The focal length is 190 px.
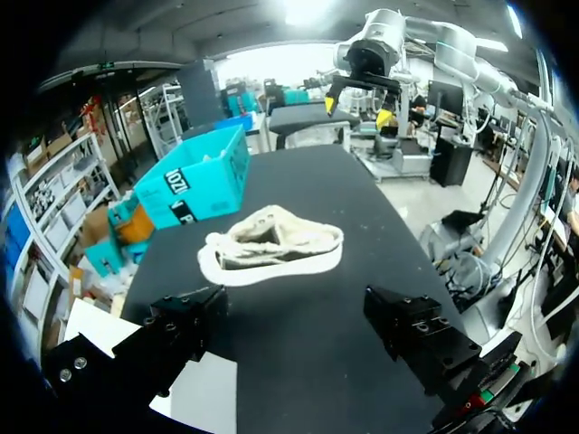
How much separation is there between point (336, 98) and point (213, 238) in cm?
34.1

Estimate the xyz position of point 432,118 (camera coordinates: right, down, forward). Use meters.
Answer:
(1.601, -1.203, 1.546)

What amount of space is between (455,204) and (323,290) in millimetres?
2025

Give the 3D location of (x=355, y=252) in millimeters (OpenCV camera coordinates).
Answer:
(114, 58, 349)

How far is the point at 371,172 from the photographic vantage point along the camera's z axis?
6.290ft

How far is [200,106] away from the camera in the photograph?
1389 mm

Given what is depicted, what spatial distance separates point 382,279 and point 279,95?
551.9 centimetres

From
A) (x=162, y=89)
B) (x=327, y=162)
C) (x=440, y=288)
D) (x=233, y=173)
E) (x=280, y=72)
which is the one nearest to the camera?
(x=440, y=288)

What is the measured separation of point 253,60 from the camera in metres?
3.60

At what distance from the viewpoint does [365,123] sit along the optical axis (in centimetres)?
283.3

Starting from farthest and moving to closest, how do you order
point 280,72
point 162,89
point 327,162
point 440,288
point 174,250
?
point 280,72
point 162,89
point 327,162
point 174,250
point 440,288

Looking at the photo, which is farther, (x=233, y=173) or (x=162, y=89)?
(x=162, y=89)

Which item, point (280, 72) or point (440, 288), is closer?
point (440, 288)

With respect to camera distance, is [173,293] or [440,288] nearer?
[440,288]

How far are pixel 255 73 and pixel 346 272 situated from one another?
5.51m

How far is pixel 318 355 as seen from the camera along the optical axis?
8.62 inches

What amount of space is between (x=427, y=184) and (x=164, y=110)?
15.551 ft

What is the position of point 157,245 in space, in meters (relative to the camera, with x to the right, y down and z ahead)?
(-0.380, 0.064, 0.429)

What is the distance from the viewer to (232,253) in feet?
0.97

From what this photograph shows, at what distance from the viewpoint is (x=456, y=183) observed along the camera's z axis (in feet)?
5.49

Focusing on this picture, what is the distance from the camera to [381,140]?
208.7 centimetres

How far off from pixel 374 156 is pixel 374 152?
0.18 meters

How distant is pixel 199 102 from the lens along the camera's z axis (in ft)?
4.47
